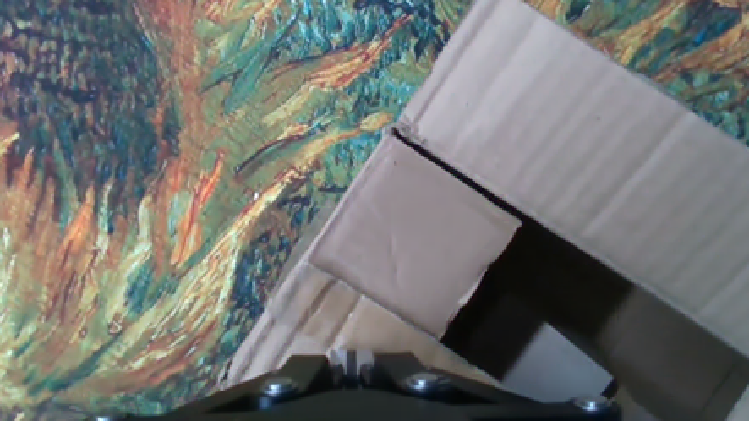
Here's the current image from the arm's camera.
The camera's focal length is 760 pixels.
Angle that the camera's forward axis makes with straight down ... 9 degrees
